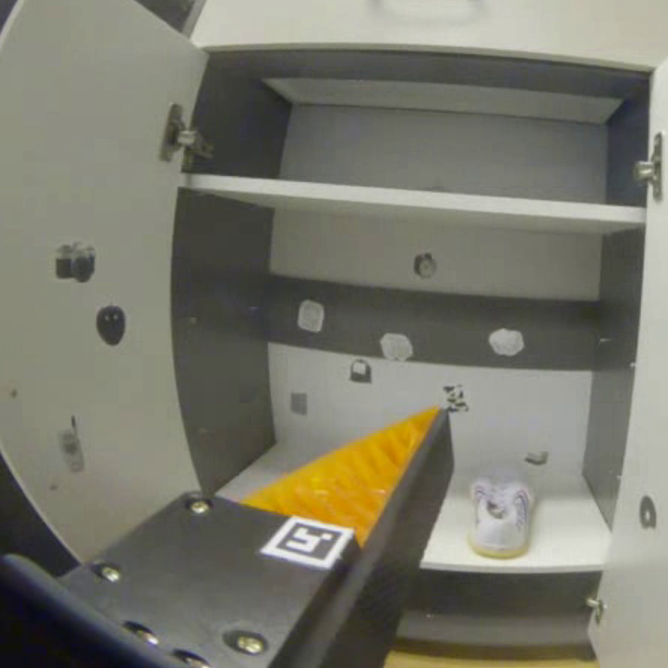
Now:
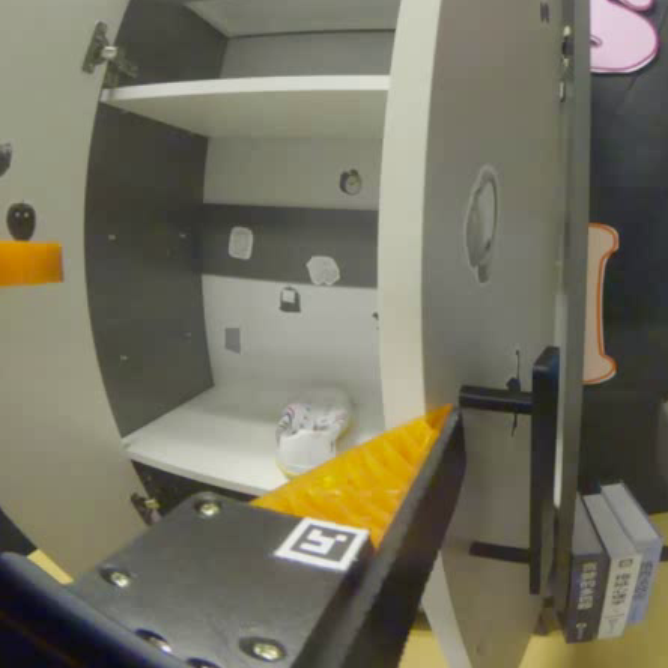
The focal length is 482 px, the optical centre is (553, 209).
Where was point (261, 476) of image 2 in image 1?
hidden
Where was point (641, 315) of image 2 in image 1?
out of view
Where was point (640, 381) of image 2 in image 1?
out of view
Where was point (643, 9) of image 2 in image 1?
out of view
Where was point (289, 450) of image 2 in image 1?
hidden
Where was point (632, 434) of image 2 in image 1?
out of view
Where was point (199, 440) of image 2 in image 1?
hidden
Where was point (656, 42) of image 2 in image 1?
out of view
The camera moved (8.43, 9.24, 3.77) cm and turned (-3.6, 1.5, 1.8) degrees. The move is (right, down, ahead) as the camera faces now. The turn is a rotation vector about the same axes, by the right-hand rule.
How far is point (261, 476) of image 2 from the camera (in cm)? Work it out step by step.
Match in image 1: hidden, so can't triangulate
Depth: about 36.4 cm
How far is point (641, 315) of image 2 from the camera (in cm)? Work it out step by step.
Match in image 1: out of view, so can't triangulate
Depth: about 80.1 cm
